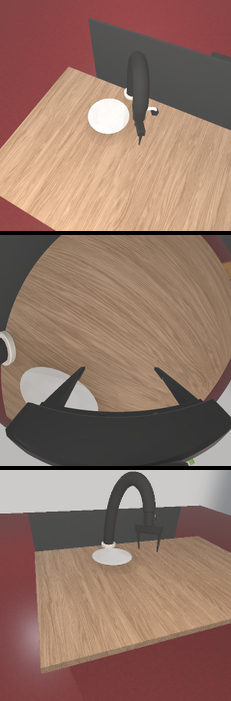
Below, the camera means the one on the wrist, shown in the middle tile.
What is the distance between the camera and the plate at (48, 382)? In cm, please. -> approx. 21 cm
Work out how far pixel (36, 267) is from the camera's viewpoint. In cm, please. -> approx. 13 cm
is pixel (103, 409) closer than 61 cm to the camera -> yep
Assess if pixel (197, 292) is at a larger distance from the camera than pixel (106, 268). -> yep
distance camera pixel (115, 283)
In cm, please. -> approx. 17 cm
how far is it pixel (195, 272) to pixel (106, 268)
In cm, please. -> approx. 25 cm
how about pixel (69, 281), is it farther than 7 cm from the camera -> yep
